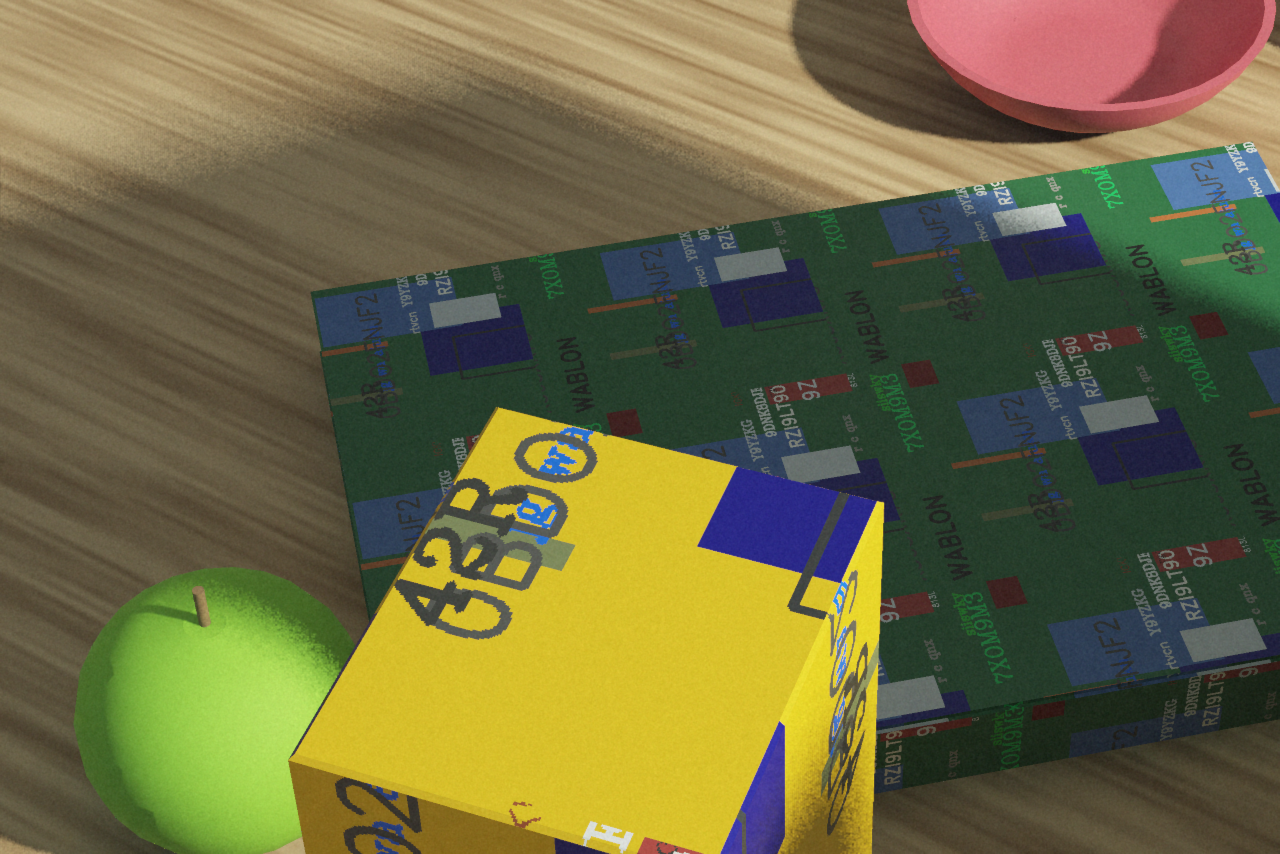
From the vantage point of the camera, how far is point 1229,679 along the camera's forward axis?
2.110 feet

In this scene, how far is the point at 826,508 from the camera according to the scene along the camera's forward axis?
423 millimetres

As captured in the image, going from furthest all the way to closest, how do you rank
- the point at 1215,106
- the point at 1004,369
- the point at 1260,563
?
the point at 1215,106 > the point at 1004,369 > the point at 1260,563

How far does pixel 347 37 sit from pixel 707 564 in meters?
0.462

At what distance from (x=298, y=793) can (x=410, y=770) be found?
0.018m

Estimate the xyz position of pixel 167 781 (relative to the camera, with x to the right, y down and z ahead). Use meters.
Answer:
(-0.097, 0.073, 0.603)

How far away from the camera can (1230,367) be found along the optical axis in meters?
0.707

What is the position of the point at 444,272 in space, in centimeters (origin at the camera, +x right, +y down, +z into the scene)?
(-5.0, -3.9, 74.2)

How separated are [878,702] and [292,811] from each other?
0.129 meters

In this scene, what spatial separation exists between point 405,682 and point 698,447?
0.297 meters

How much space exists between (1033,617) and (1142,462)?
56 mm

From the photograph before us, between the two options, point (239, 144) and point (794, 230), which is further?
point (239, 144)

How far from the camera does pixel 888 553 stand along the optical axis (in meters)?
0.668

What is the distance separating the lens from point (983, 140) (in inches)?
31.73

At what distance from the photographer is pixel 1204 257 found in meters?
0.736

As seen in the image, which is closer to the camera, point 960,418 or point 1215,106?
point 960,418

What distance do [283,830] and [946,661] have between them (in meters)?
0.149

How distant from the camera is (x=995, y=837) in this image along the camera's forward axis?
63.6 centimetres

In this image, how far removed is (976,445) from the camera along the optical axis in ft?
2.268

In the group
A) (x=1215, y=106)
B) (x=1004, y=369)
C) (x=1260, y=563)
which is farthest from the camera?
(x=1215, y=106)

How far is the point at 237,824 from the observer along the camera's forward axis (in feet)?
1.995

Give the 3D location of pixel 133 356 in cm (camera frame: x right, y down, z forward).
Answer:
(-13.1, -1.8, 75.5)

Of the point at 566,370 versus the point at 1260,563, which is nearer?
the point at 1260,563
